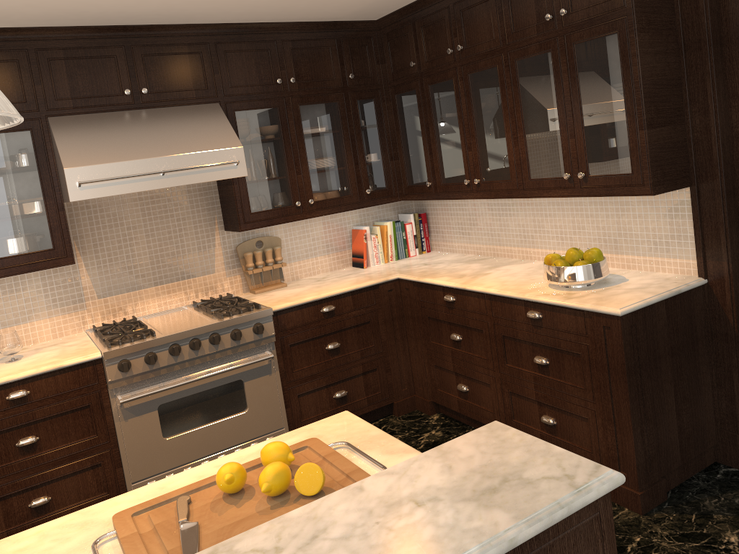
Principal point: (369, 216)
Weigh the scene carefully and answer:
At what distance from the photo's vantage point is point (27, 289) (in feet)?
11.7

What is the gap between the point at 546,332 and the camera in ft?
10.1

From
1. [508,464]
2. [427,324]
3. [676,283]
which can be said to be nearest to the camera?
[508,464]

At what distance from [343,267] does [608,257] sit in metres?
1.89

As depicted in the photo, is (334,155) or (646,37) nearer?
(646,37)

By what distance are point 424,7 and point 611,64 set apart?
1.43 metres

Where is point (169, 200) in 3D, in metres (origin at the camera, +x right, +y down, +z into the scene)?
(-1.25, -0.10, 3.96)

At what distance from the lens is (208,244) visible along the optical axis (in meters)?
4.09

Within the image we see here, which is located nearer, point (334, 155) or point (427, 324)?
point (427, 324)

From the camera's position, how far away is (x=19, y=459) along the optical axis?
9.97 feet

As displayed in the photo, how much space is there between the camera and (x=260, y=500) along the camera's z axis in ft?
4.89

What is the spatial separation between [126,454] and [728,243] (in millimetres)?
3080

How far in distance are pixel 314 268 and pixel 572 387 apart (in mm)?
2057

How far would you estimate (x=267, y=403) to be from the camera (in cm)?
365

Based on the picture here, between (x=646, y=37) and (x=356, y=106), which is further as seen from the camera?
(x=356, y=106)

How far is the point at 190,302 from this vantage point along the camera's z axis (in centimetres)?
404

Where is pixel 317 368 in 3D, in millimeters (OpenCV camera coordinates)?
(-310, 915, 3831)

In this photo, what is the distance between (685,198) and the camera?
298 centimetres

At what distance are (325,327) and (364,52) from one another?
187 centimetres

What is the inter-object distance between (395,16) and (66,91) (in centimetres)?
205

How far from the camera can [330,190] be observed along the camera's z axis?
421 cm

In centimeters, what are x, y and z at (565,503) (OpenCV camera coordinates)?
(32, 47, 104)

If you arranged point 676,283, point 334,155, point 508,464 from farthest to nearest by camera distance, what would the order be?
point 334,155, point 676,283, point 508,464
